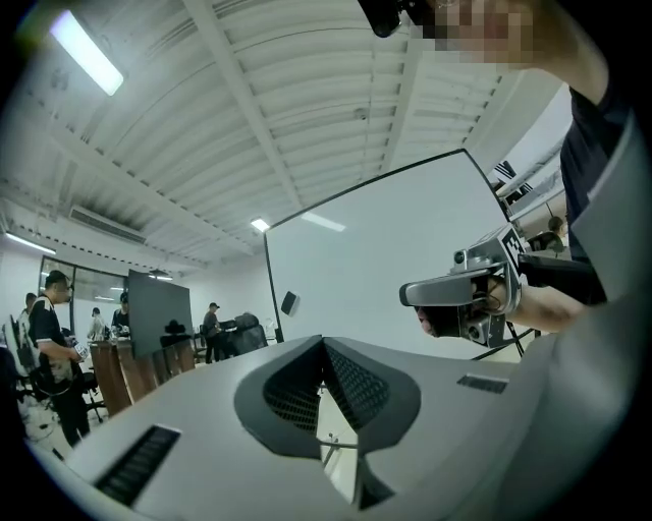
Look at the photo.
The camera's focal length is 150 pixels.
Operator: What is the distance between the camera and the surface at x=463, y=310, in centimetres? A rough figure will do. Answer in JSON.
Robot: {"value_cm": 17}
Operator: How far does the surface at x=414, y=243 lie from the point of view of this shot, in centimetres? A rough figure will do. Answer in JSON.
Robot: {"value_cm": 58}
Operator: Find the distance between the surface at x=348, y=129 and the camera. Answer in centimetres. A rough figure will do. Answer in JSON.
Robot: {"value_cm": 151}
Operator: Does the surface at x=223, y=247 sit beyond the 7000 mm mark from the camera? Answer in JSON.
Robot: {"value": false}
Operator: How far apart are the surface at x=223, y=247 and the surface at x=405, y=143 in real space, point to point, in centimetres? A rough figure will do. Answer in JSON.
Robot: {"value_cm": 451}
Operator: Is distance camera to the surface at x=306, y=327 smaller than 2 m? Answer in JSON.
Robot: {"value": true}
